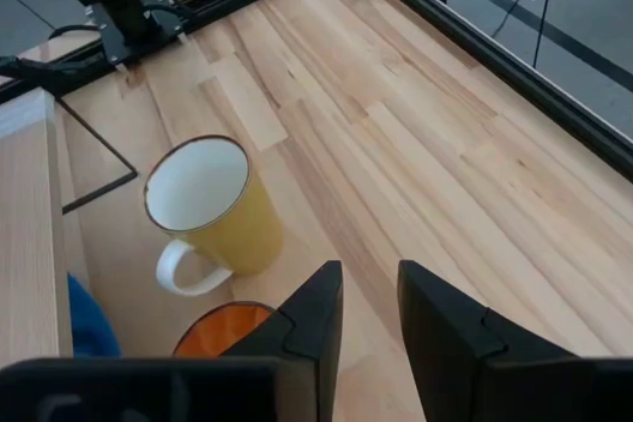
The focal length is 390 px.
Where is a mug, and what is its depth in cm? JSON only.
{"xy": [206, 200], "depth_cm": 32.0}
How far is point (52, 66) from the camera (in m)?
0.591
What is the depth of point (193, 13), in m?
0.638
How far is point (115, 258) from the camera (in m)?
0.433
